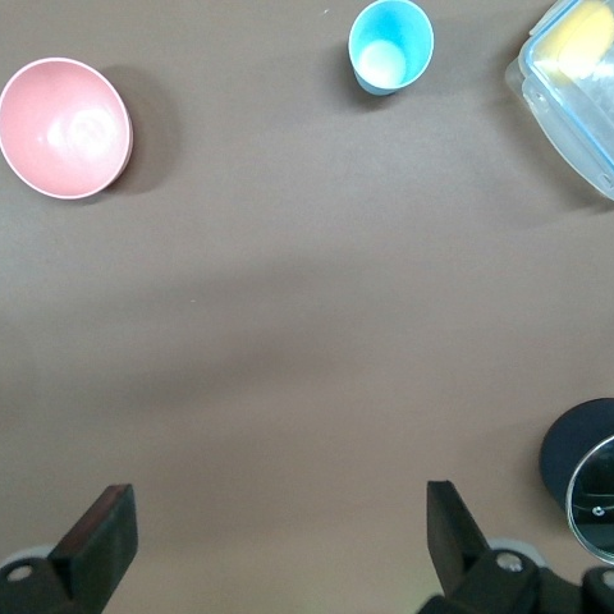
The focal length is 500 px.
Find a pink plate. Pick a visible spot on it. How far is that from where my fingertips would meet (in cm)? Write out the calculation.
Where the fingertips would meet: pixel (284, 489), depth ≈ 16.4 cm
Pink plate: pixel (62, 118), depth ≈ 53.8 cm
Forward = object depth − fingertip depth = 53.8 − 16.4 = 37.4 cm
Right of the fingertips ≈ -26.8 cm
Down from the fingertips ≈ -26.9 cm
Straight-line distance = √(forward² + right² + down²) = √(37.4² + (-26.8)² + (-26.9)²) = 53.3 cm
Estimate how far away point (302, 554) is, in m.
0.652
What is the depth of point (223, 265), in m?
0.575
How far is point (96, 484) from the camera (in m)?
0.640
